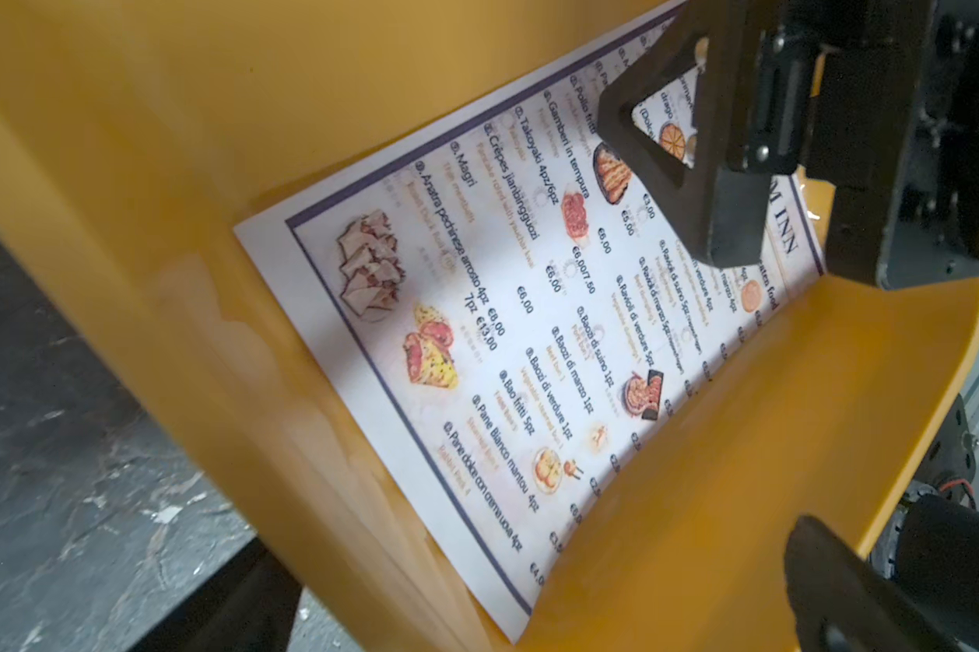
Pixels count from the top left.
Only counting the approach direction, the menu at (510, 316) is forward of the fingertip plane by 8 cm.
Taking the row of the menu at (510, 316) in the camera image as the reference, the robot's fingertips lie below it.
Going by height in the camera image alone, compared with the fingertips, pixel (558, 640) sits lower.
